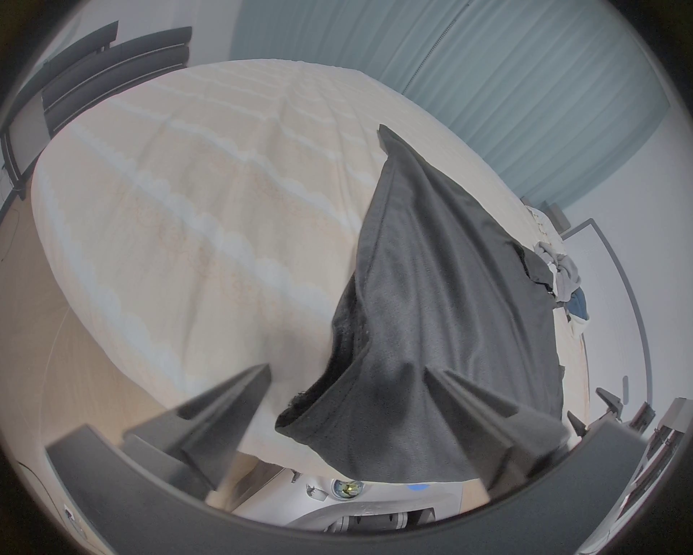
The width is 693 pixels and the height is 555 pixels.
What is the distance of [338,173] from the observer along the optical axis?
0.174m

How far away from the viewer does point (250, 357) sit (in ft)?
0.285

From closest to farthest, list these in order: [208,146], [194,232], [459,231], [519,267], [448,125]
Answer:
[194,232] → [208,146] → [459,231] → [519,267] → [448,125]

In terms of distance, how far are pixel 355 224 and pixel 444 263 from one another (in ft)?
0.358

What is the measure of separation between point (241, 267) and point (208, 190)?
70 mm

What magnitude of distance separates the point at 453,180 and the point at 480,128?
50.46 inches

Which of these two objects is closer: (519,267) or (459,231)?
(459,231)

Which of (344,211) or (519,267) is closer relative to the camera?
(344,211)

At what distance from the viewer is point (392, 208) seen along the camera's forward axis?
0.192 metres

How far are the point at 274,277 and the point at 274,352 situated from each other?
0.044 meters

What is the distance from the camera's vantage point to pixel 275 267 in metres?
0.112

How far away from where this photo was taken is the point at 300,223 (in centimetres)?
13.2

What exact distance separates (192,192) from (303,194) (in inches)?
3.40

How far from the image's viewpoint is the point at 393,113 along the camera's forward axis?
40.0 centimetres

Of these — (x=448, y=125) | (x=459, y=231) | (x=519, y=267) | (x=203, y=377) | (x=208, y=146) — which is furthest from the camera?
(x=448, y=125)

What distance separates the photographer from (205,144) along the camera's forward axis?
12.3 centimetres

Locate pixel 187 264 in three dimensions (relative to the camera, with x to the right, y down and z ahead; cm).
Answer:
(-9.3, -0.8, 8.9)

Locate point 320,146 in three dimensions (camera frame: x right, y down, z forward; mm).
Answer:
(-29, -148, 184)

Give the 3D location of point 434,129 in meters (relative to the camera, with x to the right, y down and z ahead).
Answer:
(0.329, -0.553, 0.544)

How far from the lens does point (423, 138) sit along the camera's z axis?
387mm

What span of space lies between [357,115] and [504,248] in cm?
38.7

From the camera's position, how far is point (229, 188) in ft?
0.388
